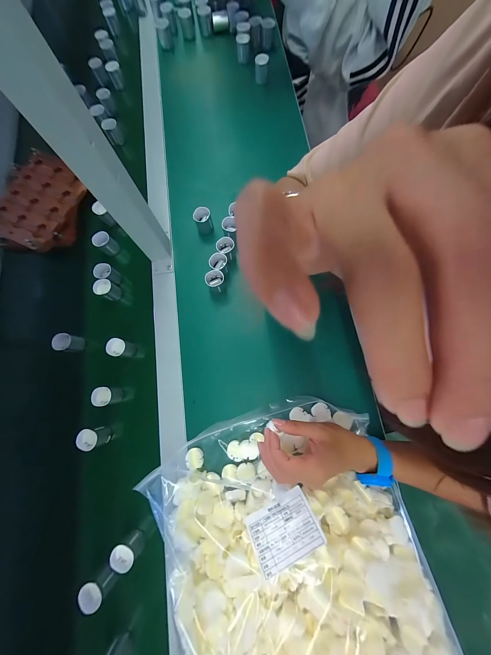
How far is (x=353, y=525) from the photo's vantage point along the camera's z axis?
0.286 metres

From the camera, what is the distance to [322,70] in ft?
1.727

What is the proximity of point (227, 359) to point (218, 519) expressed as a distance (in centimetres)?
24.7

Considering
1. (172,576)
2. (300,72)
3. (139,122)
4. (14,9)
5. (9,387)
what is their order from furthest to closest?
(300,72)
(139,122)
(9,387)
(172,576)
(14,9)

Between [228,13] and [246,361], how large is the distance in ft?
2.586

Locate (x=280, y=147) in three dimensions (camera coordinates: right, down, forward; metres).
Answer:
(0.138, -0.707, 0.889)

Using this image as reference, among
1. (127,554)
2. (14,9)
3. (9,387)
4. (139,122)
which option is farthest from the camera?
(139,122)

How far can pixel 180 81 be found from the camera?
0.610 meters

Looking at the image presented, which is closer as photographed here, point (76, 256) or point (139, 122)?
point (76, 256)

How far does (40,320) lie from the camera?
0.468 meters

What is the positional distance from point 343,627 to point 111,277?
563 mm

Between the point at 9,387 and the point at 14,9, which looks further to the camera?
the point at 9,387

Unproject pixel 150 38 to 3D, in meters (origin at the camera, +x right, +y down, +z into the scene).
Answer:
(-0.247, -0.750, 0.588)

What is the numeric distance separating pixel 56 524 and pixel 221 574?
33.3 cm

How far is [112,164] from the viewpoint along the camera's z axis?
0.253 metres

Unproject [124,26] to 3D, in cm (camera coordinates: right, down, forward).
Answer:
(-33.5, -83.3, 62.7)

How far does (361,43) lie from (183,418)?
831 millimetres

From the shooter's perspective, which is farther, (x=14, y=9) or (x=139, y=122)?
(x=139, y=122)

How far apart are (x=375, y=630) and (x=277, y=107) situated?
115.6cm

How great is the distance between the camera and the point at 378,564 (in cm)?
25.5

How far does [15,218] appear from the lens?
0.431 meters

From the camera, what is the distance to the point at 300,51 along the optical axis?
629mm

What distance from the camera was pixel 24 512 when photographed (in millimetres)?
383
